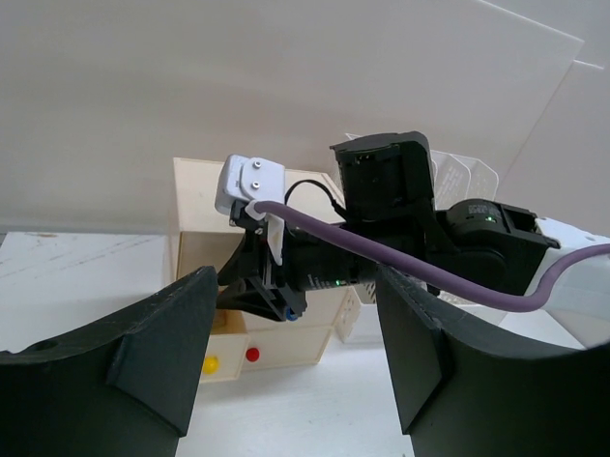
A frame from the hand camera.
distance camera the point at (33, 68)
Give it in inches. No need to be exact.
About 22 in.
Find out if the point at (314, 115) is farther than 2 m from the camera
no
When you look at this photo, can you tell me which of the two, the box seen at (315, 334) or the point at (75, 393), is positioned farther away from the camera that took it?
I think the box seen at (315, 334).
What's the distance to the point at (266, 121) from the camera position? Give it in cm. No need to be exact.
Depth: 71 cm.
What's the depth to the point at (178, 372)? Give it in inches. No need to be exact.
4 in, roughly.
